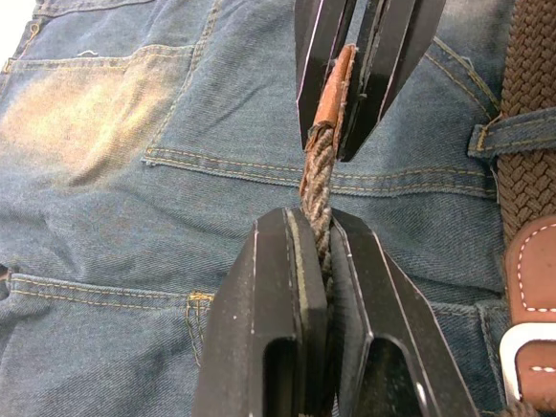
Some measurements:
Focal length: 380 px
camera depth of the surface at (x=189, y=8) (cm) ... 28.3
camera depth of the surface at (x=342, y=349) (cm) ... 6.4
camera depth of the surface at (x=411, y=241) (cm) ... 15.8
camera depth of the surface at (x=112, y=198) (cm) ... 22.8
